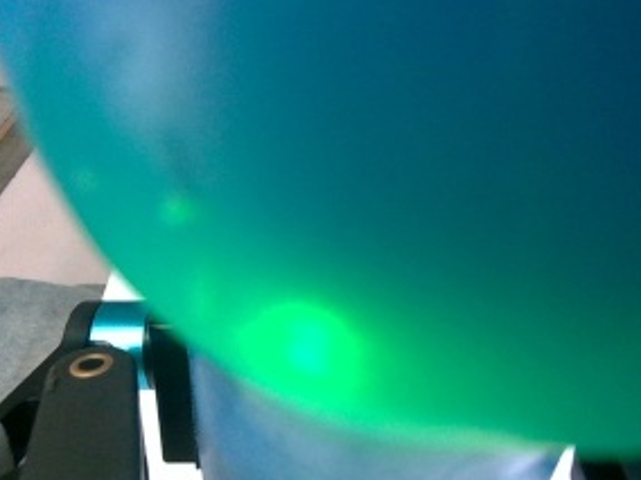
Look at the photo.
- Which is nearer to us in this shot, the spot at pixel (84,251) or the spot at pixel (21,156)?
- The spot at pixel (84,251) sits closer.
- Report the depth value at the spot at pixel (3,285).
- The depth is 35.8 cm.
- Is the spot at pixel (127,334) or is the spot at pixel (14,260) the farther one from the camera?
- I'd go with the spot at pixel (14,260).
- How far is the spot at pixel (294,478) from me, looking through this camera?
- 7.2 cm or so.
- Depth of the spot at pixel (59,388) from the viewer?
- Looks like 6.8 cm.
